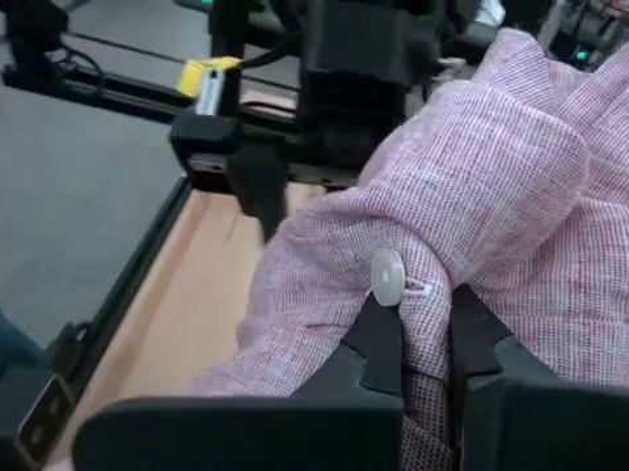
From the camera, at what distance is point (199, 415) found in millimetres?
36

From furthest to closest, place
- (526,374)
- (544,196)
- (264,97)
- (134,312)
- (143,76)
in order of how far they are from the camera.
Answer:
(143,76) > (264,97) > (134,312) > (544,196) > (526,374)

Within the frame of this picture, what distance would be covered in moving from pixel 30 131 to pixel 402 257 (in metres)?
2.29

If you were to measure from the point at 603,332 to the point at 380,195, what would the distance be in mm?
60

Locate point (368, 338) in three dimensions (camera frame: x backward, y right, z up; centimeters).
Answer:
(-7.7, 1.0, -1.9)

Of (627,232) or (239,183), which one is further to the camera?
(239,183)

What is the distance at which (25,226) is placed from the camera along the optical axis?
1.56 m

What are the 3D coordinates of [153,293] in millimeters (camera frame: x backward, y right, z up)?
(-399, -143, -53)

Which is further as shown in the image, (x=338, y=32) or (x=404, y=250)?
(x=338, y=32)

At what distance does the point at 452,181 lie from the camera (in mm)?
90

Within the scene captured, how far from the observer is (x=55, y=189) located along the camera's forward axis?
172.1 cm

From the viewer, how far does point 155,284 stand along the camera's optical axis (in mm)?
407

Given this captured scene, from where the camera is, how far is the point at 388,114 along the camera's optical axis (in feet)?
0.67

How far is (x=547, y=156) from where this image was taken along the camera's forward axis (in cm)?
8.9

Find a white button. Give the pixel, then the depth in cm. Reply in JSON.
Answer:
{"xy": [387, 276], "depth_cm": 9.0}

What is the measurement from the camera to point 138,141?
207.5cm

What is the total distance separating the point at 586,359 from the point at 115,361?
33.9cm

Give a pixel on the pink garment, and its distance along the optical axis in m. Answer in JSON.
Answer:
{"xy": [417, 321], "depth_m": 0.084}

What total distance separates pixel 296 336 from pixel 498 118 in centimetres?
7.0
